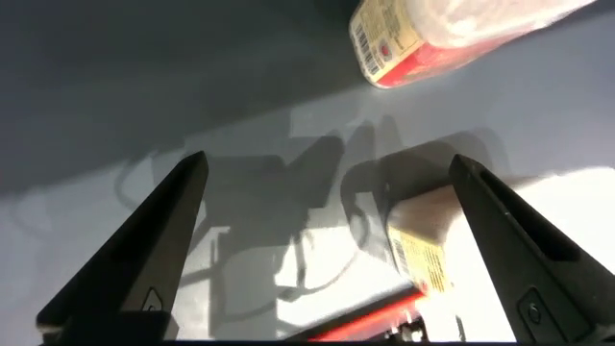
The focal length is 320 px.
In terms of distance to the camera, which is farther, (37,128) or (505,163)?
(505,163)

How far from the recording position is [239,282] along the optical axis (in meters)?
0.19

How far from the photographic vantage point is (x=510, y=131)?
0.22 meters

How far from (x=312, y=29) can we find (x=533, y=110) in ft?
0.55

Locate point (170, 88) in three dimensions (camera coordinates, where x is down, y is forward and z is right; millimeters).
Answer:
(-50, 186, -78)

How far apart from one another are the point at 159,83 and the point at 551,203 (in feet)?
0.68

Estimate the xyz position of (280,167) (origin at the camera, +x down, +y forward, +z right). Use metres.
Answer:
(-0.004, 0.194, -0.014)

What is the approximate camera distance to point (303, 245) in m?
0.20

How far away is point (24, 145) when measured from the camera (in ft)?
0.57

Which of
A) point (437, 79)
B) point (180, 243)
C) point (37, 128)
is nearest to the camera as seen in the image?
point (180, 243)

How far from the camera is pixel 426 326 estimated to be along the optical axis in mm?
210

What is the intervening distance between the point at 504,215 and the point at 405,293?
140 millimetres

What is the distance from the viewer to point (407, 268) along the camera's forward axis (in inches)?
7.41

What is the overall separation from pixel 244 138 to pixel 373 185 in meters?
0.09

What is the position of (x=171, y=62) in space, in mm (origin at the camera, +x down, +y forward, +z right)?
(-65, 186, -78)

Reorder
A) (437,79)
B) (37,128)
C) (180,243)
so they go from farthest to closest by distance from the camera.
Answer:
(437,79), (37,128), (180,243)

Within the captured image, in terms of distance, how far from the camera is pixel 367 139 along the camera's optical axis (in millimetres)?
204

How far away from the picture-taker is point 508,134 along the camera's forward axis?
0.22 m

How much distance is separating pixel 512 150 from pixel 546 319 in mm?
180

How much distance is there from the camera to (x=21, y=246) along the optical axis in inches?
6.77

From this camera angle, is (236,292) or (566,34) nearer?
(236,292)
